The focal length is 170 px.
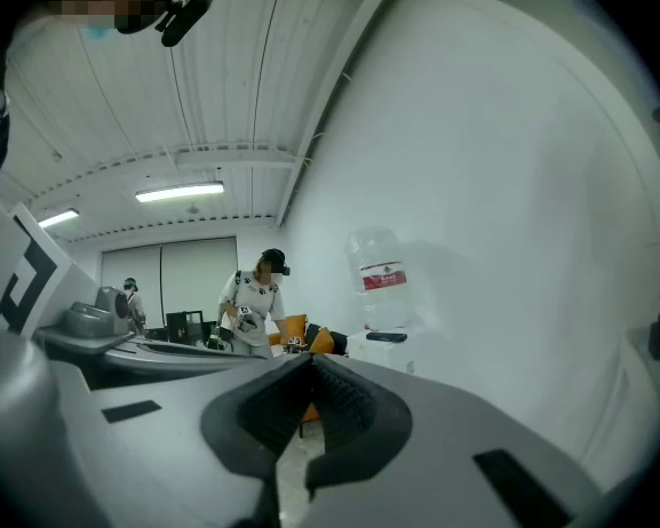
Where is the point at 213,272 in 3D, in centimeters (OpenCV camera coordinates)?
(-250.6, 17.1, 323.9)

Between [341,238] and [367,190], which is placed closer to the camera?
[367,190]

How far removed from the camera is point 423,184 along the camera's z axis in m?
0.734

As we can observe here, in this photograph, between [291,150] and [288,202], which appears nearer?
[291,150]

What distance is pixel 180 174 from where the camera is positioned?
5.853 ft

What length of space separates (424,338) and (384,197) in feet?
2.599

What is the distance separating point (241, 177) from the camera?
231.0 cm

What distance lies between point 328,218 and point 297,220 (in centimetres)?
111.1

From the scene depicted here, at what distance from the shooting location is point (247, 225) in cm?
355.5

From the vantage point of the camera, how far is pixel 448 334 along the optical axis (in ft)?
2.168

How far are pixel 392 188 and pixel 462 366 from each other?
0.948m

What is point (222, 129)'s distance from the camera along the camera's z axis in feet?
4.765

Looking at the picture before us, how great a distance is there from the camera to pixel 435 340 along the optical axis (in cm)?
72.2

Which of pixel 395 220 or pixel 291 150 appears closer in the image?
pixel 395 220

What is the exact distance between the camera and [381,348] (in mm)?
615

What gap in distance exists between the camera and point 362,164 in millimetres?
1139

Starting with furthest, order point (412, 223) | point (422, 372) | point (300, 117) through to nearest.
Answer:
point (300, 117), point (412, 223), point (422, 372)

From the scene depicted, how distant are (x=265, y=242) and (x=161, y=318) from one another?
9.300 feet

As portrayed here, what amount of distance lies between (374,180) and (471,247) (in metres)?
0.717

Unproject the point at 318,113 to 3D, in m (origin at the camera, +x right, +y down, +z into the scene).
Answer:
(-0.084, -1.460, 1.377)

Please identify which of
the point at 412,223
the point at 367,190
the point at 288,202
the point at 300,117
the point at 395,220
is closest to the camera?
the point at 412,223

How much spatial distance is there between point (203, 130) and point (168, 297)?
10.842 feet

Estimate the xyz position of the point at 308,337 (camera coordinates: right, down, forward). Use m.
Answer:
(-0.303, 1.061, 2.336)
